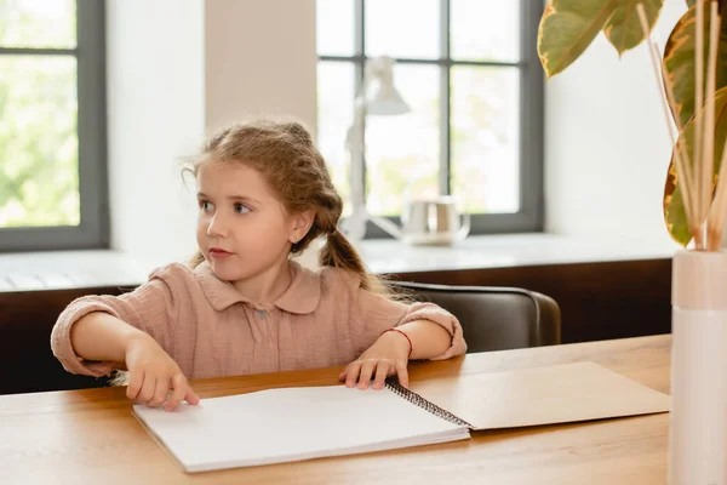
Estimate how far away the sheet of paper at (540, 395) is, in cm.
169.9
